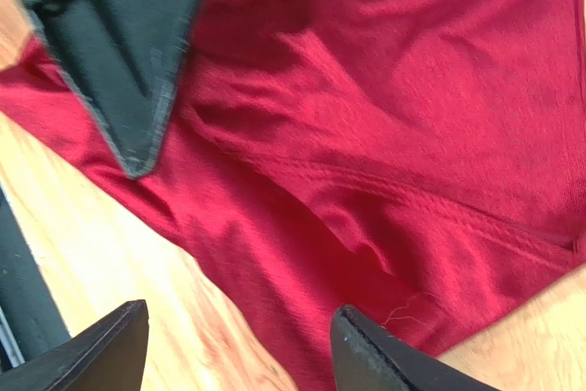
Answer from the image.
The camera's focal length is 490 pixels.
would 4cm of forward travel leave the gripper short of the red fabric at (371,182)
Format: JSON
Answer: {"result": true}
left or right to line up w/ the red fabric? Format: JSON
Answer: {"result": "right"}
